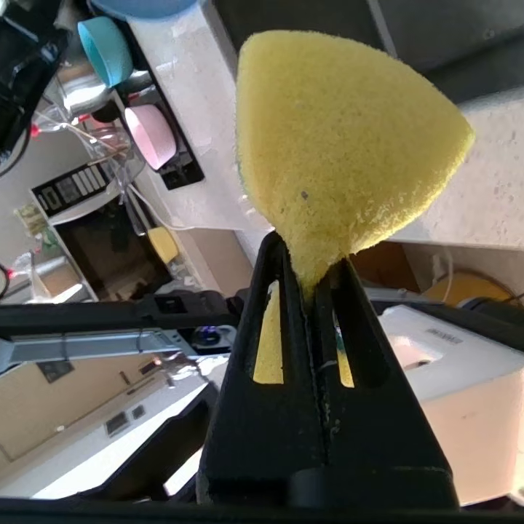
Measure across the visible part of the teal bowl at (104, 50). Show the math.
Physical span ≈ 7.5 cm
Edges: (87, 57), (126, 43)
Apparent span = sqrt((126 - 87)^2 + (57 - 43)^2) = 41 px
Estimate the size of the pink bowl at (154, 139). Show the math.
Physical span ≈ 11.3 cm
Edges: (138, 105), (165, 162)
Apparent span = sqrt((165 - 138)^2 + (162 - 105)^2) = 63 px
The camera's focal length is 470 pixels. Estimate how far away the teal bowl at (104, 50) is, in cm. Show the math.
Distance = focal length * physical span / apparent span = 470 * 7.5 / 41 = 86.0 cm
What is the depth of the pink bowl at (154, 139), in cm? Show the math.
Distance = focal length * physical span / apparent span = 470 * 11.3 / 63 = 84.3 cm
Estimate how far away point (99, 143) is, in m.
1.247
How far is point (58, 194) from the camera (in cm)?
136.1
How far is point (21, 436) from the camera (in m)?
3.114
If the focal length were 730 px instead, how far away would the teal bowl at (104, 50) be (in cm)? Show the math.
Distance = focal length * physical span / apparent span = 730 * 7.5 / 41 = 133.5 cm
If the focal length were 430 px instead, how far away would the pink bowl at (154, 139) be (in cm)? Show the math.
Distance = focal length * physical span / apparent span = 430 * 11.3 / 63 = 77.1 cm
